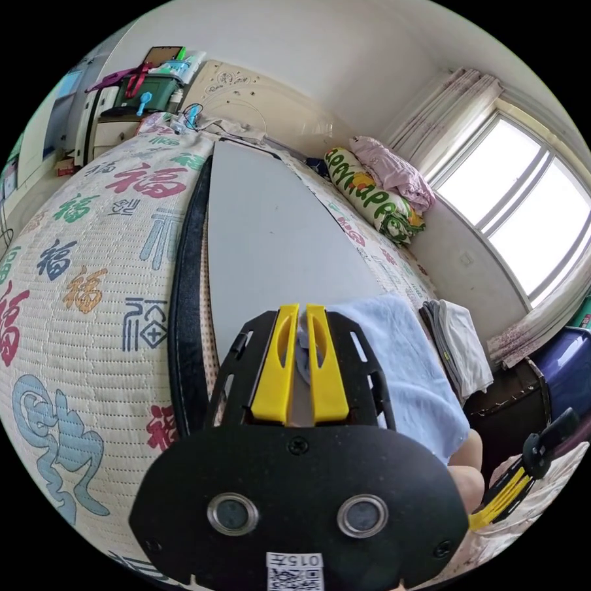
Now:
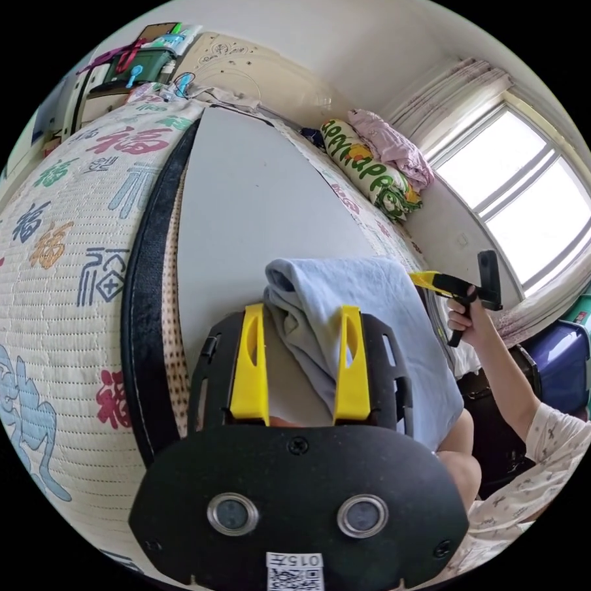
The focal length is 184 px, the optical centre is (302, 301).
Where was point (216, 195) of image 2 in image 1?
[237, 246]
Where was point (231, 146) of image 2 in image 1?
[244, 188]
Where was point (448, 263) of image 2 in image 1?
[453, 283]
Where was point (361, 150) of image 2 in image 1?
[364, 178]
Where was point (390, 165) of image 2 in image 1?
[392, 192]
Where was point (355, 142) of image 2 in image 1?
[358, 170]
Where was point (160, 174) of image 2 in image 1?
[184, 223]
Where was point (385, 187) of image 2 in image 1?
[388, 214]
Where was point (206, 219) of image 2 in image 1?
[232, 272]
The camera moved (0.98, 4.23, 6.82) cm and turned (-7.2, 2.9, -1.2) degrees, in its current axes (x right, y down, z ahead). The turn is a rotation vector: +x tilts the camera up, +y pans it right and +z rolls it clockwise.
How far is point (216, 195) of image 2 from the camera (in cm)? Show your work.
In image 1: (237, 246)
Lens distortion: too large to triangulate
Depth by eye ≈ 36.2 cm
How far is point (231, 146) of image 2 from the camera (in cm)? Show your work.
In image 1: (244, 188)
Lens distortion: too large to triangulate
Depth by eye ≈ 55.8 cm
